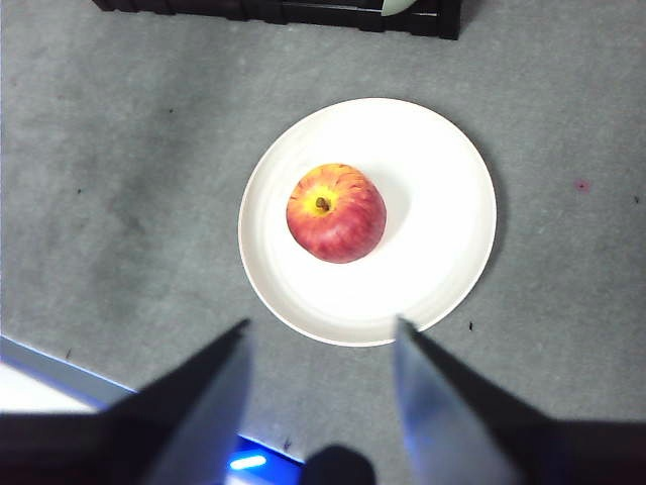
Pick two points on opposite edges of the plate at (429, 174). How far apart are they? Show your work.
Actual span ≈ 20.2 cm
Edge pixels: (245, 266), (489, 176)
Span in the image = √((489 − 245)² + (266 − 176)²) = 260 px
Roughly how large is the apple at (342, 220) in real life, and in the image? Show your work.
Actual span ≈ 7.3 cm
Edge pixels: (301, 179), (372, 249)
Span in the image = √((372 − 301)² + (249 − 179)²) = 100 px
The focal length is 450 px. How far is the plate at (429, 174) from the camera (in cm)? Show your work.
Distance = focal length × actual span ÷ span in the image = 450 × 20.2 ÷ 260 = 35.0 cm
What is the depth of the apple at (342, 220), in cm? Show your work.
Distance = focal length × actual span ÷ span in the image = 450 × 7.3 ÷ 100 = 32.9 cm
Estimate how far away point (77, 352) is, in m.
0.414
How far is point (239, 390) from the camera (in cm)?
10.9
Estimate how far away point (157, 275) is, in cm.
41.4
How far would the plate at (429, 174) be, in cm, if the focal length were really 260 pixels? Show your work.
Distance = focal length × actual span ÷ span in the image = 260 × 20.2 ÷ 260 = 20.2 cm
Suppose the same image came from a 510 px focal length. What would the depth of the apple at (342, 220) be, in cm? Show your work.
Distance = focal length × actual span ÷ span in the image = 510 × 7.3 ÷ 100 = 37.2 cm
